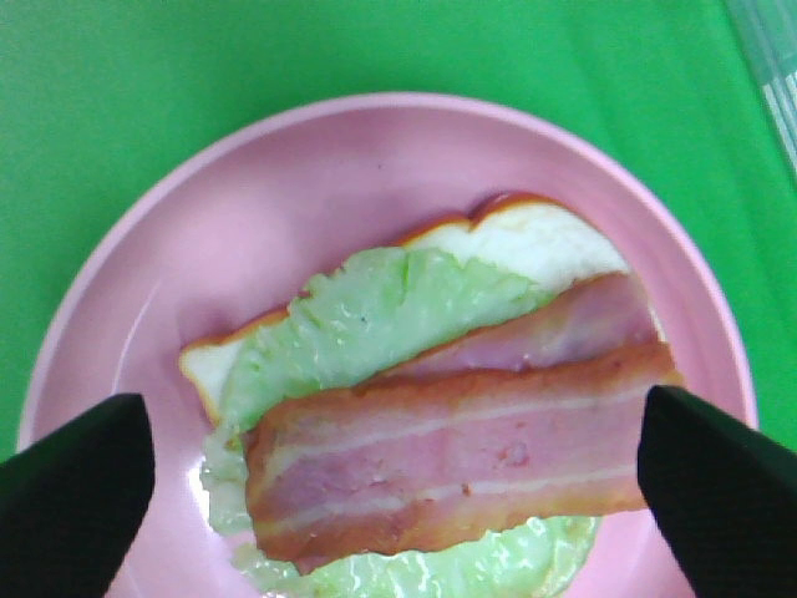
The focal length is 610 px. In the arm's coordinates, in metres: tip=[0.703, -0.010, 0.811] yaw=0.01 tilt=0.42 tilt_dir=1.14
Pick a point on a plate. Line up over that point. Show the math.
Plate: pixel (328, 180)
Spot straight below the gripper: (360, 390)
Offset right in the image ~ -0.008 m
Offset up in the image ~ 0.060 m
Image right, in the arm's axes = (cos(yaw), sin(yaw)) = (cos(0.01), sin(0.01)) = (1.000, 0.010)
Image up, in the arm's axes = (-sin(yaw), cos(yaw)) = (-0.010, 1.000)
Move = offset right * image right + offset up * image up = -0.008 * (1.000, 0.010) + 0.060 * (-0.010, 1.000) = (-0.009, 0.060) m
Goal = tip + move = (0.703, -0.010) + (-0.009, 0.060) = (0.694, 0.050) m
Distance to move = sqrt((-0.009)**2 + 0.060**2) = 0.061 m
Lined up already (within 0.02 m)? 0.061 >= 0.02, so no
